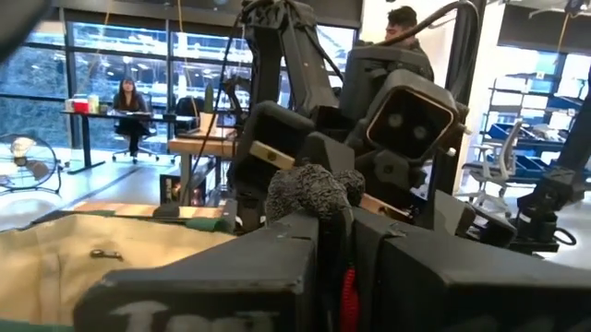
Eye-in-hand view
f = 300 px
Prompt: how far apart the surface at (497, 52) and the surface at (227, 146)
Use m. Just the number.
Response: 4.35

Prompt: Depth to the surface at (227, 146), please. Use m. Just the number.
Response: 1.88

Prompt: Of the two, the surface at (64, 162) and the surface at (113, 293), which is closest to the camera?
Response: surface at (113, 293)

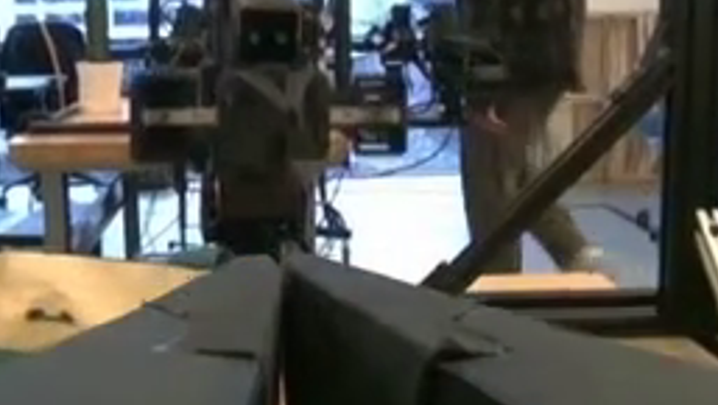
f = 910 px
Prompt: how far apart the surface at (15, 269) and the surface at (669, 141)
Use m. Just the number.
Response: 0.56

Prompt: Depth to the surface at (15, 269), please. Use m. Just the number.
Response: 0.47

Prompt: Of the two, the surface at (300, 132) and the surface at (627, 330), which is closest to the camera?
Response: surface at (300, 132)

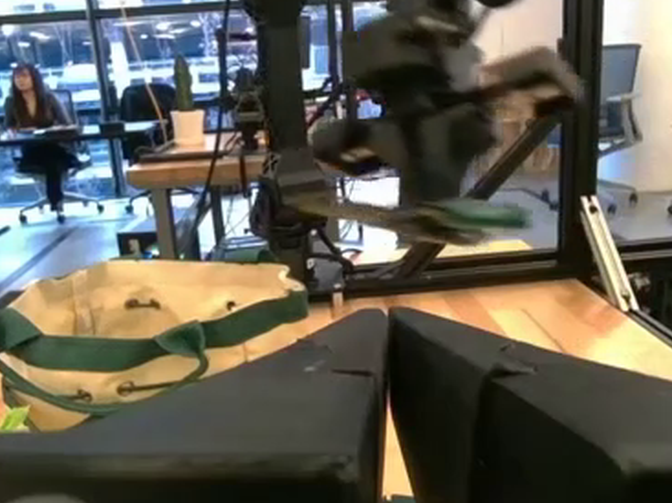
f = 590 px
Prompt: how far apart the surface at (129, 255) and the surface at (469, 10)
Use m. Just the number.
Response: 2.44

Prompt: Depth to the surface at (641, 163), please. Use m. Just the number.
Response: 4.03

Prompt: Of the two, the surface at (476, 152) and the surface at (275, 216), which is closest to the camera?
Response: surface at (476, 152)

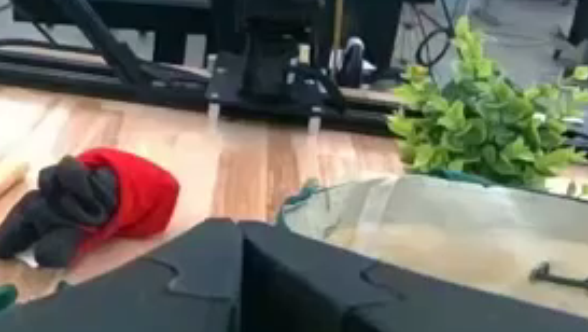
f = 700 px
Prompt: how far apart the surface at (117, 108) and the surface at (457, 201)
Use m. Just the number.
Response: 0.52

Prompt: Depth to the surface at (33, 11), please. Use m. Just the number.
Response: 0.94

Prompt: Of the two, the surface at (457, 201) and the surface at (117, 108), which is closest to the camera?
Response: surface at (457, 201)

